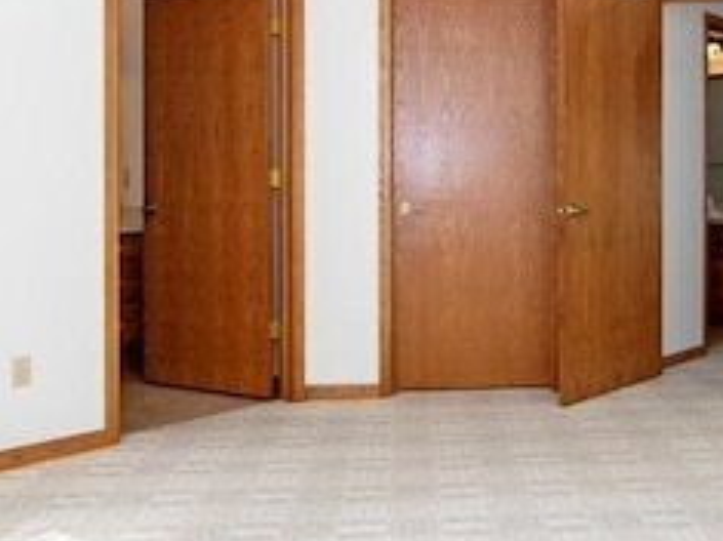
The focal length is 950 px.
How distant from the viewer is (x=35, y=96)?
3932 millimetres

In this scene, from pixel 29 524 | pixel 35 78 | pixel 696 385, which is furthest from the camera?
pixel 696 385

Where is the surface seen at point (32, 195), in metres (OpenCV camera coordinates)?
(-1.23, -0.31, 3.96)

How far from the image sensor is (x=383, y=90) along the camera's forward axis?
475cm

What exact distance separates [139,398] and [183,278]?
633mm

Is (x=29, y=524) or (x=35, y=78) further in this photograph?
(x=35, y=78)

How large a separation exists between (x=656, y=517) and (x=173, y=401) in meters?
2.75

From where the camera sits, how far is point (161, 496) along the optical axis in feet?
11.5

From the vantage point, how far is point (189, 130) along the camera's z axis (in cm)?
514

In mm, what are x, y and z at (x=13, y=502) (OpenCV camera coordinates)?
(-1122, 762, 3524)

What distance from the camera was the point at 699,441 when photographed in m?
3.86

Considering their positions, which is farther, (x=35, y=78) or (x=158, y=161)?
(x=158, y=161)

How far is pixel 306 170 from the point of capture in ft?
15.8

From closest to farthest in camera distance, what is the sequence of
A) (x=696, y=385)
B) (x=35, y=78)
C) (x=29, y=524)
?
(x=29, y=524) → (x=35, y=78) → (x=696, y=385)

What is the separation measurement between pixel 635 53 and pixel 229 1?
83.2 inches

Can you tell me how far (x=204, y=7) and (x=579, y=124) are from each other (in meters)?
2.03

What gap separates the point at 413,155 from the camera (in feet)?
16.0

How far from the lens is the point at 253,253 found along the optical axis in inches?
193

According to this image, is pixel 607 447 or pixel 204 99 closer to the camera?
pixel 607 447

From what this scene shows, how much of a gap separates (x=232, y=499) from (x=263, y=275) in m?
1.65

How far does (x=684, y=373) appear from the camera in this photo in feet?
17.1

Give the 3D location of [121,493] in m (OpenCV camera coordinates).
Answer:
(-0.79, 0.76, 3.57)

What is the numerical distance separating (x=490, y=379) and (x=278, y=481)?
65.7 inches
